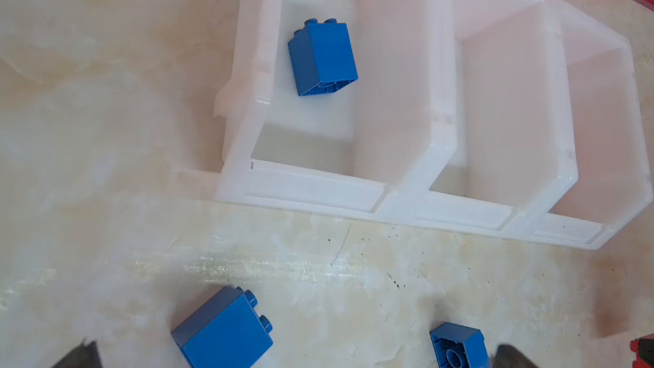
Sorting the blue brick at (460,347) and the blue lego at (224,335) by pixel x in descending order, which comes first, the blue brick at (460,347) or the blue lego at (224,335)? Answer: the blue brick
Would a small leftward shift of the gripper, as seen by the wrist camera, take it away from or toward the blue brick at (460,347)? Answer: away from
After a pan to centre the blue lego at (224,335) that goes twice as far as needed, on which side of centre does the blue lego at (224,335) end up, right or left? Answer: right
